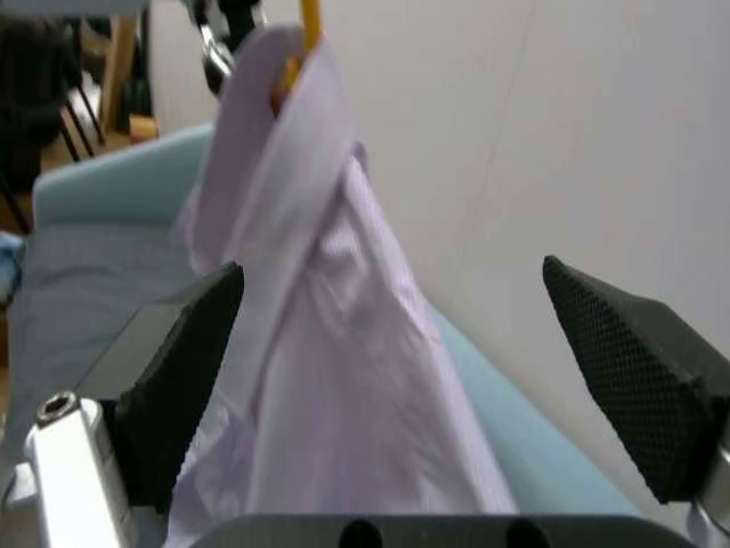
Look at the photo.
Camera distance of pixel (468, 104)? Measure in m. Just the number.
0.698

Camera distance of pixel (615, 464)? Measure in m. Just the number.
0.547

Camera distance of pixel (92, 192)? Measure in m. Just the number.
1.418

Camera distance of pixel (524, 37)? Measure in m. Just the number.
0.603

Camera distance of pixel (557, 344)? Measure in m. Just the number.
0.607

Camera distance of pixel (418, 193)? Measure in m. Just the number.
0.820

